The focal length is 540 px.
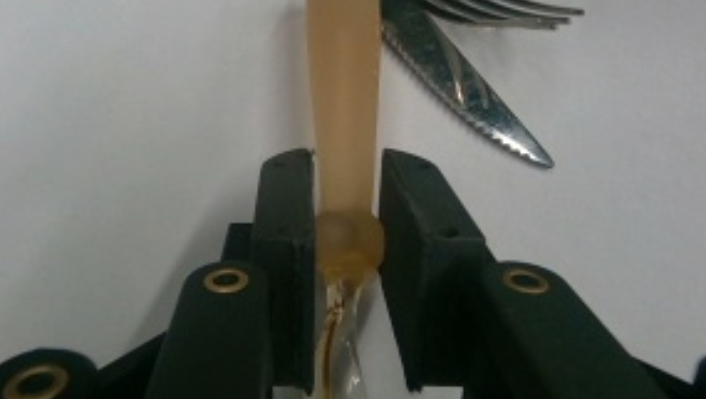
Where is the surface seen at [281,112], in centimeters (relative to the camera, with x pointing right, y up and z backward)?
(-1.8, 2.1, -13.0)

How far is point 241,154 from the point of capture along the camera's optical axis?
0.405 ft

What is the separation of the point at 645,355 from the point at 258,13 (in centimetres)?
12.2

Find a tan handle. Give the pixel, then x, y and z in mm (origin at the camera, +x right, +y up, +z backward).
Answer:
(343, 75), at (-2, 23, -97)

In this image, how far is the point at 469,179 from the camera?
0.435 ft

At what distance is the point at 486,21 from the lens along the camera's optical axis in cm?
15.0

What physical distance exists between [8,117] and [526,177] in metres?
0.12

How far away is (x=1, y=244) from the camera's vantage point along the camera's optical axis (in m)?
0.10

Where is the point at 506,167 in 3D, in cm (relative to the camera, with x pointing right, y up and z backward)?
(3.7, 0.8, -13.6)

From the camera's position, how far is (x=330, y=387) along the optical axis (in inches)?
3.45

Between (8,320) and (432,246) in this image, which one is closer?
(432,246)

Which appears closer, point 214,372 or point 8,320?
point 214,372

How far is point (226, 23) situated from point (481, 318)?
0.10 metres

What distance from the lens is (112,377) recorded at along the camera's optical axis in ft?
0.20

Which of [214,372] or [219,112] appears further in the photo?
[219,112]

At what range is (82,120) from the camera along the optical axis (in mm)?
119

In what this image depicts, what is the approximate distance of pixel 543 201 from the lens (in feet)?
0.44
